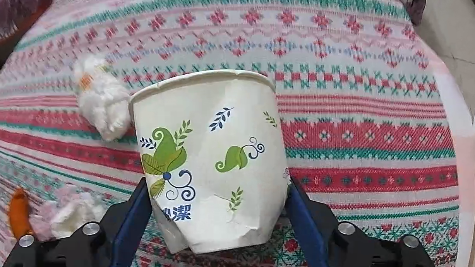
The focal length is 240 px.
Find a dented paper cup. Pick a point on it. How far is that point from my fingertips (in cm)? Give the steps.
Where the fingertips would meet: at (222, 188), depth: about 12.9 cm
Dented paper cup: at (213, 164), depth: about 9.7 cm
Forward = object depth - fingertip depth = 9.7 - 12.9 = -3.2 cm
Right of the fingertips: about -0.4 cm
Down from the fingertips: about -1.9 cm
Straight-line distance = sqrt(forward^2 + right^2 + down^2) = sqrt((-3.2)^2 + (-0.4)^2 + (-1.9)^2) = 3.7 cm
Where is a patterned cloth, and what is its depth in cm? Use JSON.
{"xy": [356, 71], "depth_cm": 14.4}
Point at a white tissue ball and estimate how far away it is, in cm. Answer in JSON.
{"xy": [100, 102], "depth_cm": 14.8}
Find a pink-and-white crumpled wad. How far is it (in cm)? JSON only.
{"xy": [73, 212], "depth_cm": 10.6}
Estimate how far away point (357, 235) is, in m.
0.068
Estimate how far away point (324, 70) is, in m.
0.149
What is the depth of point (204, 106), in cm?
10.3
